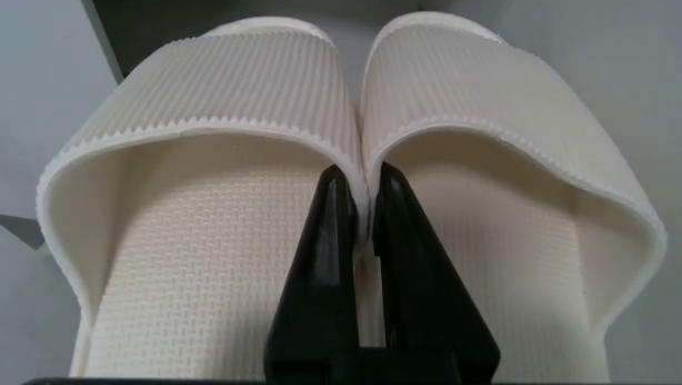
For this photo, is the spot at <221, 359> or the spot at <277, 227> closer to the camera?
It looks like the spot at <221, 359> is nearer.
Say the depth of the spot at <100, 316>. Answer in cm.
I'd say 12.0 cm.
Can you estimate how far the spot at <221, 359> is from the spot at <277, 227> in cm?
approx 4.7 cm
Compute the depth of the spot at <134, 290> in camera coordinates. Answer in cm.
12.2 cm or so.
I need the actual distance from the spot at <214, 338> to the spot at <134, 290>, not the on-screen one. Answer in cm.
That's roughly 3.5 cm.
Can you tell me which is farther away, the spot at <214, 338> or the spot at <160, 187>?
My answer is the spot at <160, 187>.
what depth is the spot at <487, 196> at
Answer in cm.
13.3 cm from the camera.
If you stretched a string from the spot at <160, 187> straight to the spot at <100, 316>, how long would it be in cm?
That's roughly 4.8 cm.
